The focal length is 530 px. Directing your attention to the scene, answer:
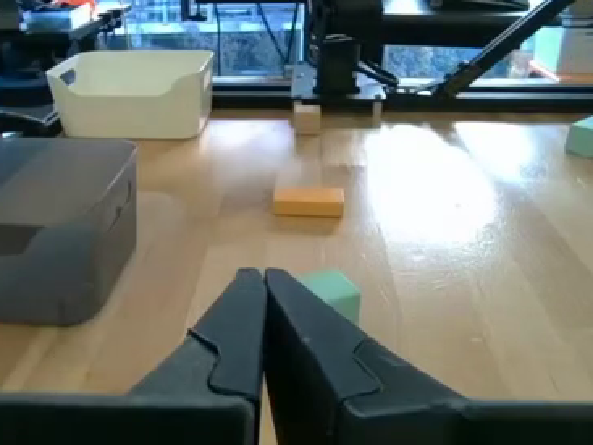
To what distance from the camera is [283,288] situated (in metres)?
0.094

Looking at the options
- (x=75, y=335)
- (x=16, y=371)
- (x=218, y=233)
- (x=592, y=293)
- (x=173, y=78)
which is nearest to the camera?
(x=16, y=371)

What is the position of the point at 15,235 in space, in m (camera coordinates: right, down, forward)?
(-0.246, 0.012, 0.427)

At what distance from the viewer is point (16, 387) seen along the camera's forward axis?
28.7 cm

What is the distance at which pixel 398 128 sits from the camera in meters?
0.685

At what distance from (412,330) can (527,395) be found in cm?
7.1

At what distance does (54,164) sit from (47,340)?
0.161 metres

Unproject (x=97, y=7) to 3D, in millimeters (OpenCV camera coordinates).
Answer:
(-902, -981, 2238)

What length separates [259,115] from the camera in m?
0.727

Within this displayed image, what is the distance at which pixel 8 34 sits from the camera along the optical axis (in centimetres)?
188.7

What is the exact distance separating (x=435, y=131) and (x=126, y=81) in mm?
431

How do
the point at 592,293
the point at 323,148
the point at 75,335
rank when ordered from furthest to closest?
the point at 323,148, the point at 592,293, the point at 75,335

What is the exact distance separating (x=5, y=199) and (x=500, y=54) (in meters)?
0.615

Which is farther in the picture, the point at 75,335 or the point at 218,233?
the point at 218,233

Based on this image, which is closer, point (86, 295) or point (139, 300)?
point (86, 295)

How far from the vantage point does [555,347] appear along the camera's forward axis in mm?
348

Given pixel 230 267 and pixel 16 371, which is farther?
pixel 230 267

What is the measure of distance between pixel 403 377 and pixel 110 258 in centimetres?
32.2

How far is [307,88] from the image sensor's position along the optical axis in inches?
29.46

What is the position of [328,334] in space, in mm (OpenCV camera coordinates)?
(4, 16, 76)

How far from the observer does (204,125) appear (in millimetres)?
674

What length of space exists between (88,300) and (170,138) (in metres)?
0.344

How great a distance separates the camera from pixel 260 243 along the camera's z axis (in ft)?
1.434
